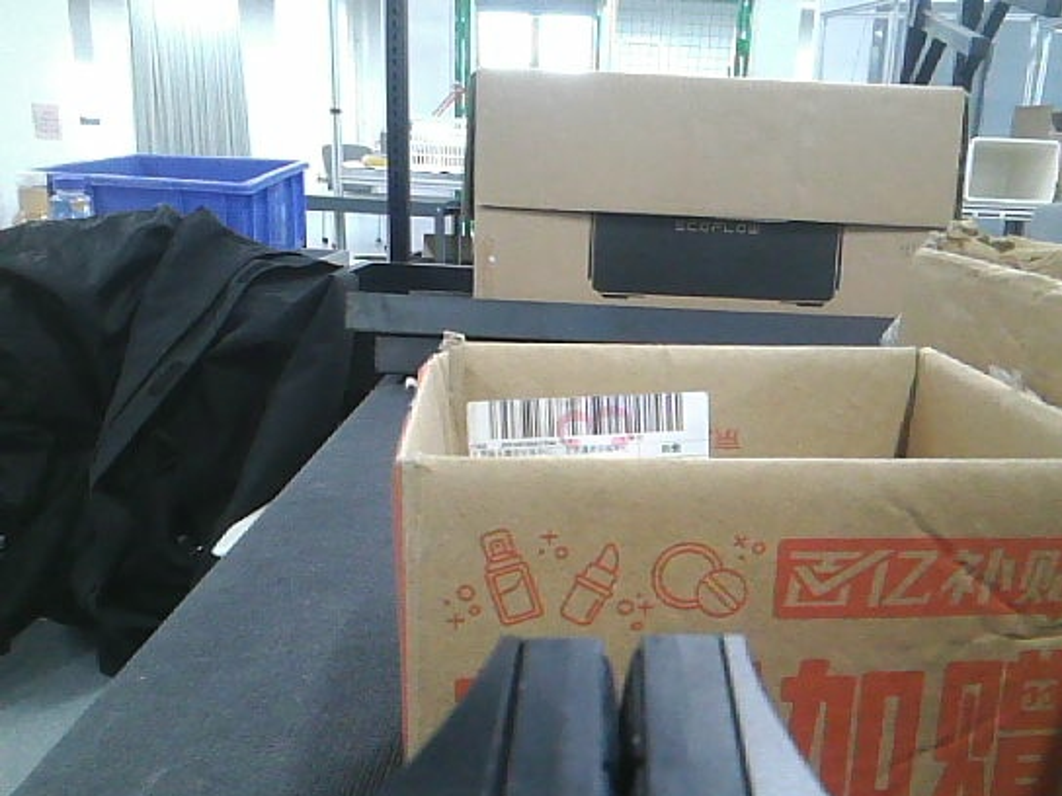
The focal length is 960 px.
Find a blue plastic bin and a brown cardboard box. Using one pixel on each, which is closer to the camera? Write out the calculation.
Blue plastic bin: at (276, 180), depth ~ 142.8 cm
Brown cardboard box: at (571, 151), depth ~ 88.1 cm
Depths: 88.1 < 142.8
Answer: brown cardboard box
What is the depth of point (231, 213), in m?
1.31
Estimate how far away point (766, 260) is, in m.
0.92
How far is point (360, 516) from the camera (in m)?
0.59
